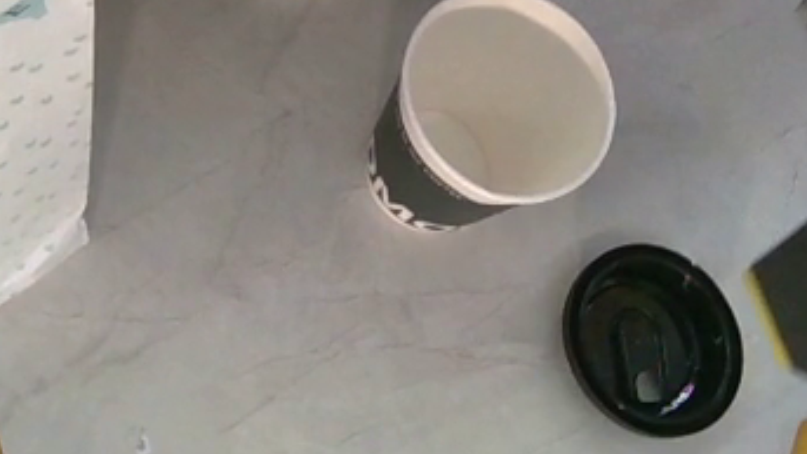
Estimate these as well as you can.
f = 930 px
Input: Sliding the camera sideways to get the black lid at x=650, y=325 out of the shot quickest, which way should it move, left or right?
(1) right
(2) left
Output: 2
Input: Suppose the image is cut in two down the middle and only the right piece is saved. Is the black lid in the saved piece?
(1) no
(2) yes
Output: 2
